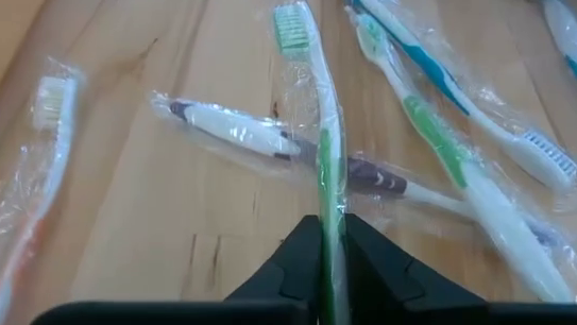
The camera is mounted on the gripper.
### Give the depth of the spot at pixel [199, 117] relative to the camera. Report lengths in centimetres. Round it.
Approximately 17 cm.

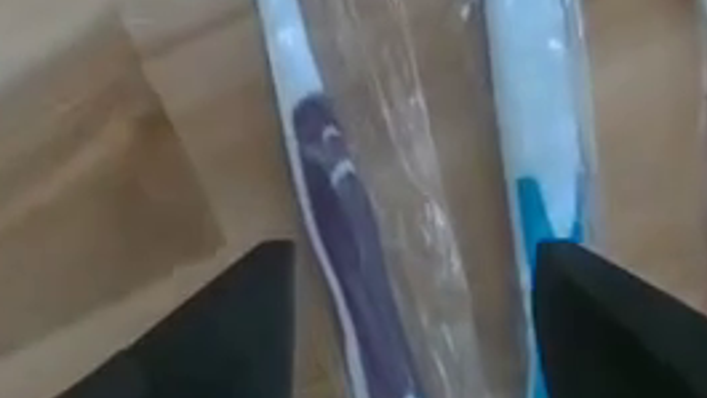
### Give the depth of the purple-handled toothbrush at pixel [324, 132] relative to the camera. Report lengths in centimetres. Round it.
Approximately 14 cm.

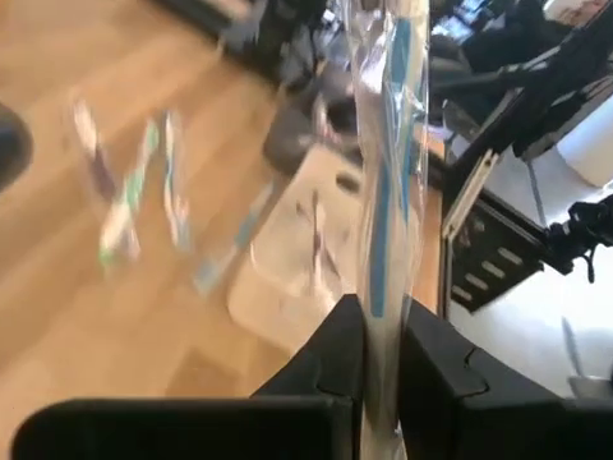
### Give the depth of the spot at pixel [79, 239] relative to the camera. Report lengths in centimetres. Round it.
Approximately 35 cm.

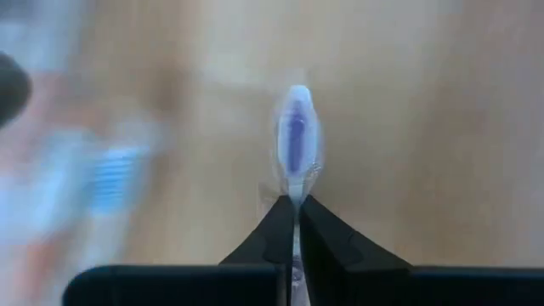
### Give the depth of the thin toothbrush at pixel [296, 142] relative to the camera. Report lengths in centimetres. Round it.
Approximately 11 cm.

